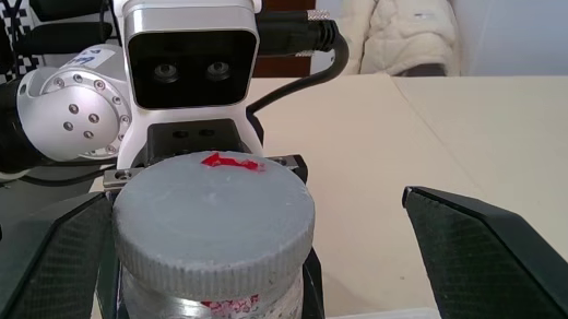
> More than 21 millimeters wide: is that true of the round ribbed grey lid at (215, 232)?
Yes.
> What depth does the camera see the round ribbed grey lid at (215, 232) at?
3.5 inches.
